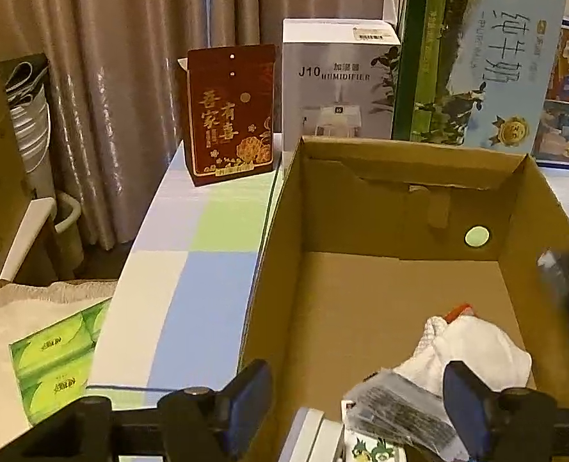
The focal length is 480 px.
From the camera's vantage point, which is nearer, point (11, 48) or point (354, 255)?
point (354, 255)

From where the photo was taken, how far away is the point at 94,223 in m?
1.681

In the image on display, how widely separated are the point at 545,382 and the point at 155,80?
147.1cm

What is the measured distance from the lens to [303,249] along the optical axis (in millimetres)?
475

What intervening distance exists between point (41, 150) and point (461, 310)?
133.8 cm

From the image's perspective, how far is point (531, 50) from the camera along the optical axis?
0.499 metres

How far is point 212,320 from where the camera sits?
16.52 inches

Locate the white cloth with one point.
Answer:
(468, 354)

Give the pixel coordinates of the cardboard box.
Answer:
(283, 257)

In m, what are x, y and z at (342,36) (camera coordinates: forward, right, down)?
(0.514, 0.060, -0.224)

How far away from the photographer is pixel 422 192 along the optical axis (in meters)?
0.427

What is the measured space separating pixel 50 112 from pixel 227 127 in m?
1.127

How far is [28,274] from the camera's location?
43.05 inches

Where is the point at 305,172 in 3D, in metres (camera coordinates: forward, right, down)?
(0.434, 0.019, -0.053)

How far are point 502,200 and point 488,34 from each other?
0.218 metres

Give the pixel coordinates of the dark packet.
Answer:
[408,411]

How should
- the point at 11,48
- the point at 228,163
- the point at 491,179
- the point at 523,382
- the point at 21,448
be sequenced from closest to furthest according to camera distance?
the point at 21,448 → the point at 523,382 → the point at 491,179 → the point at 228,163 → the point at 11,48

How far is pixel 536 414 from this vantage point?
8.2cm

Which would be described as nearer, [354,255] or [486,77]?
[354,255]

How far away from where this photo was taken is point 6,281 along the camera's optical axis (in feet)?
2.872
